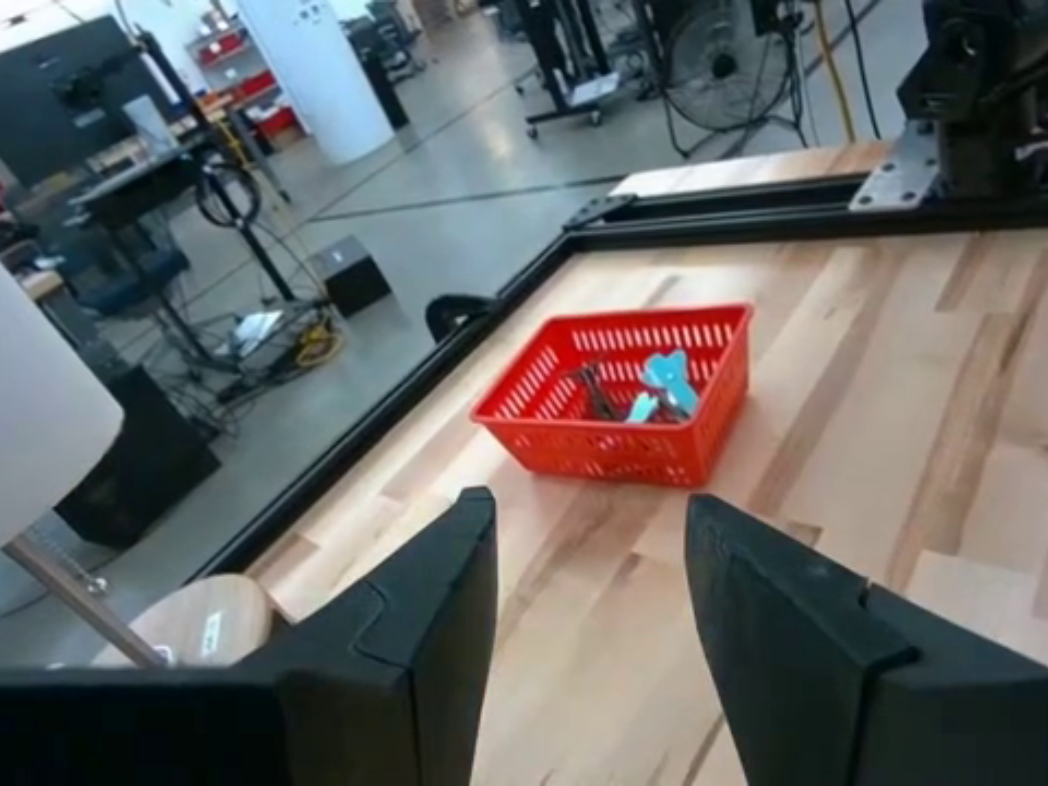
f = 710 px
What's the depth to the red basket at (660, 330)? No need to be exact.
0.45 m.
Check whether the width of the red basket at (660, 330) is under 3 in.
Nope.
